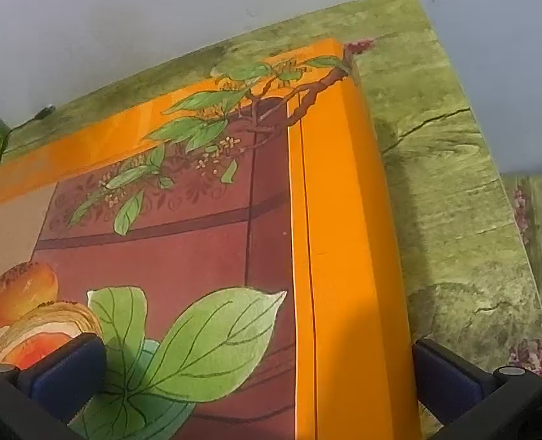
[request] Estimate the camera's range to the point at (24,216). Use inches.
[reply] 8.2 inches.
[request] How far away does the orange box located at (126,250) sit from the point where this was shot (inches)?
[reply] 6.6 inches.
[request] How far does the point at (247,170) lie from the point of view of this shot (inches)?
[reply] 6.7 inches.
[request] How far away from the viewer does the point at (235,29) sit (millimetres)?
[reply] 427 millimetres.
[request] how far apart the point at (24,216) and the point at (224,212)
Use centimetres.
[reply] 11.0 centimetres.
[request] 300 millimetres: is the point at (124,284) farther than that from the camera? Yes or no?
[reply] No.
